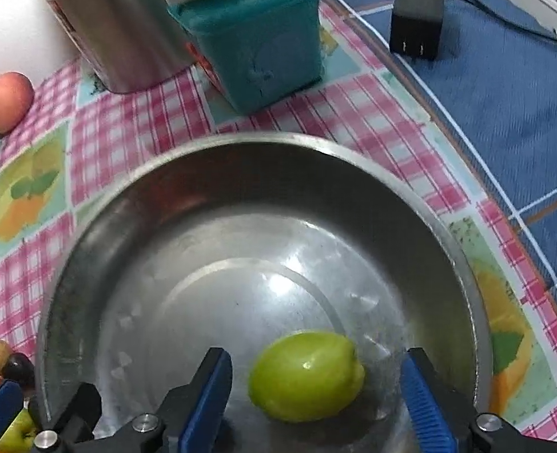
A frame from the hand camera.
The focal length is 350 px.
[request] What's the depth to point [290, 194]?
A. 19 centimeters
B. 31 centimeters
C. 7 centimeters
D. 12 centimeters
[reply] A
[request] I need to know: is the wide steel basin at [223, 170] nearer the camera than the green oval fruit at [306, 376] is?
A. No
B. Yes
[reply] A
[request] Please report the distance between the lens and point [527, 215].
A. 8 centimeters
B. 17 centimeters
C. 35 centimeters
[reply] B
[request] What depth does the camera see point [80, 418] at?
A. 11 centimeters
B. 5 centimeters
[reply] A
